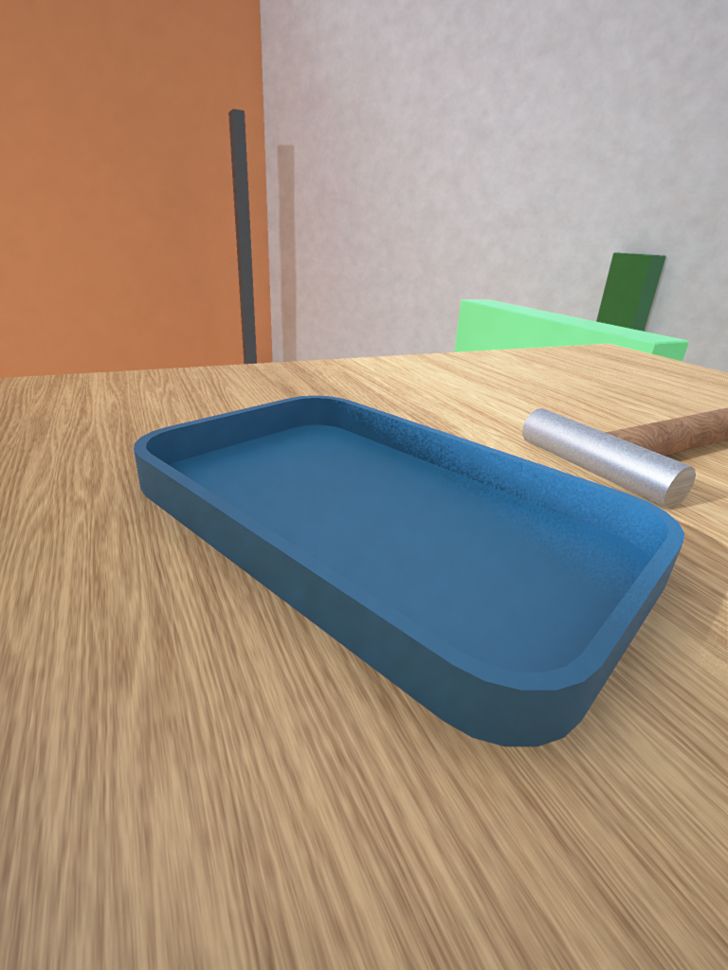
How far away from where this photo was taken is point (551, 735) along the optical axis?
0.483ft

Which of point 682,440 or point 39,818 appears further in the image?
point 682,440

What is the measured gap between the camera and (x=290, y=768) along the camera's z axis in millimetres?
138

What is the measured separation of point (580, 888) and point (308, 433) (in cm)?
29.1

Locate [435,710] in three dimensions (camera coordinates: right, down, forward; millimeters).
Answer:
(22, 71, 155)

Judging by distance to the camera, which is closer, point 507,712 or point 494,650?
point 507,712

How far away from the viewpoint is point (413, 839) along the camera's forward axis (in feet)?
0.405

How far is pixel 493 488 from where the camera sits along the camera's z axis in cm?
29.4

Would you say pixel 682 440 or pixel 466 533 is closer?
pixel 466 533

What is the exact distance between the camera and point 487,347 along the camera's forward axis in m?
1.800

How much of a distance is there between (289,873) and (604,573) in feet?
0.566

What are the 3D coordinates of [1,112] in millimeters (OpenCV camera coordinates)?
(-1450, -1492, 1979)

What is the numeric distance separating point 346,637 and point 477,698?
5.2 centimetres

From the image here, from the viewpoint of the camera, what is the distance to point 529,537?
0.247m

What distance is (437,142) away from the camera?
108.77 inches

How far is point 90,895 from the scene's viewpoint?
0.361ft

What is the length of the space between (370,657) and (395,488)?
0.131 meters
